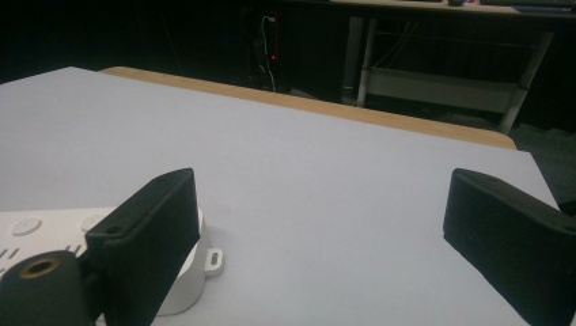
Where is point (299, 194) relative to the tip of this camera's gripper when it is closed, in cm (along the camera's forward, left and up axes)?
(16.6, -0.2, -2.4)

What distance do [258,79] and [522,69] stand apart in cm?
167.2

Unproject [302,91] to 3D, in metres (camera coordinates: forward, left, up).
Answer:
(2.307, -0.115, 0.554)

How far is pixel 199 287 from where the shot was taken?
187 millimetres

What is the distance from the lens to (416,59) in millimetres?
2033

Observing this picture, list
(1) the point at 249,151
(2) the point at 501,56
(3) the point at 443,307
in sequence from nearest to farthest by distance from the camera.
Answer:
(3) the point at 443,307, (1) the point at 249,151, (2) the point at 501,56

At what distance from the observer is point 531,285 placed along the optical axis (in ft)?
0.212

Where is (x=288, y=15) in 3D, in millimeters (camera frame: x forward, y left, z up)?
(2090, -8, 1045)

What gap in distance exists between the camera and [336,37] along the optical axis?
1969 mm

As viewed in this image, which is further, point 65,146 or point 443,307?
point 65,146

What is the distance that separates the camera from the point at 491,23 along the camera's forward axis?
3.223 feet

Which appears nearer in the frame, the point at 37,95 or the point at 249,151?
the point at 249,151

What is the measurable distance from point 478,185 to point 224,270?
17.3cm

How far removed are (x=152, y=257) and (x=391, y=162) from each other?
0.303m

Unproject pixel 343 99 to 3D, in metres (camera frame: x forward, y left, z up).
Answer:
(2.068, -0.388, 0.440)

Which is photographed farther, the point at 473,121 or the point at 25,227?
the point at 473,121

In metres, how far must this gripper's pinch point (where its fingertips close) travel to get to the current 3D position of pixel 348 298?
0.117

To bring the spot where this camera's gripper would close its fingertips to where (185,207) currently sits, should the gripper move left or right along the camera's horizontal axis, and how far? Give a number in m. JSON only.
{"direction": "left", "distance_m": 0.038}

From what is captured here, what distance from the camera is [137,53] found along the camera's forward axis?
1.467 metres

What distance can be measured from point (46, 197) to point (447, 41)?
2.218m

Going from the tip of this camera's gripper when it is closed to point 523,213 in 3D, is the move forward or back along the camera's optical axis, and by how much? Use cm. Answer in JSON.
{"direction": "back", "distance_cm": 4.7}

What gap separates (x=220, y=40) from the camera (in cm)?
161.0

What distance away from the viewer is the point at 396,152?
1.140ft

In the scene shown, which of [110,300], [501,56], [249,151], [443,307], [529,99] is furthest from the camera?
[529,99]

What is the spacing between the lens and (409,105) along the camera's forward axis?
2142 mm

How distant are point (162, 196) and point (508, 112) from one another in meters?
1.893

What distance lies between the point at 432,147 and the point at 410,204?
0.406 feet
